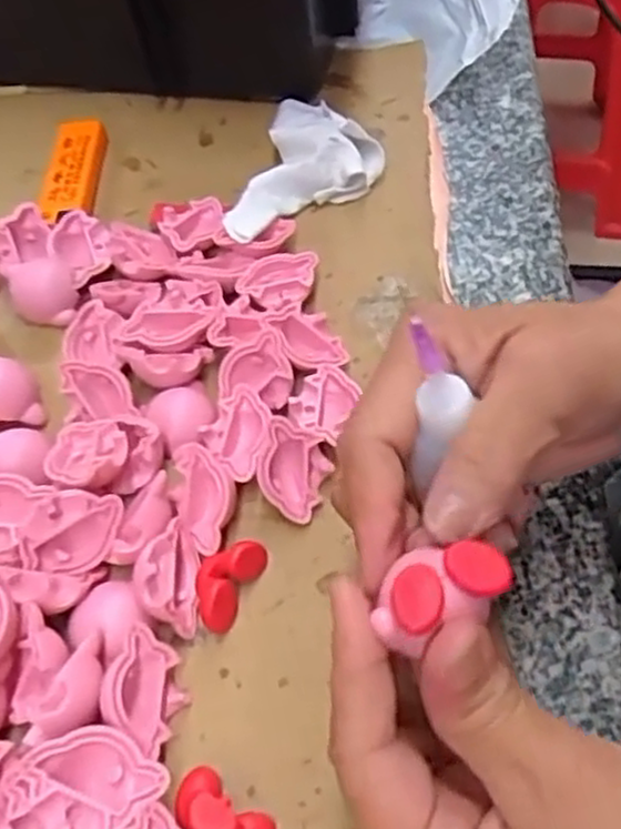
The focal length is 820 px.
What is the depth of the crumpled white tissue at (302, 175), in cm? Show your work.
Opposite edges: (320, 101), (251, 240)
True size ~ 7.5 cm
Size in pixels = sqrt((320 - 251)**2 + (240 - 101)**2) = 155 px
Distance = focal length * true size / size in pixels = 820 * 7.5 / 155 = 39.7 cm
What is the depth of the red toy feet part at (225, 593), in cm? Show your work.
Opposite edges: (255, 541), (205, 628)
True size ~ 3.4 cm
Size in pixels = sqrt((255 - 205)**2 + (628 - 541)**2) = 100 px
Distance = focal length * true size / size in pixels = 820 * 3.4 / 100 = 27.9 cm
